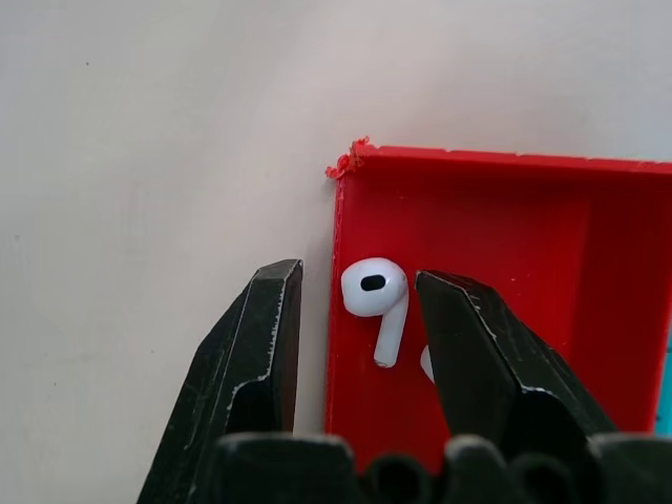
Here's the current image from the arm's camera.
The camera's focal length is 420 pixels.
Say the depth of pixel (342, 147). (Unit: m)
0.107 m
how far away is pixel (474, 426) from the camera in this shot
(Unit: m)
0.072 m
Does pixel (265, 322) appear deeper in the image than pixel (327, 341)? Write 1 for yes and 0 for no.
0
How long would a straight line from pixel (265, 322) to pixel (462, 252) be in m?
0.064 m
distance from pixel (261, 121) to pixel (327, 341) in m?
0.060 m
dist pixel (342, 147) to pixel (415, 254) in m?
0.034 m
Range to pixel (462, 252) in m?
0.112 m
Distance of pixel (415, 254) from the lens in m?
0.112 m
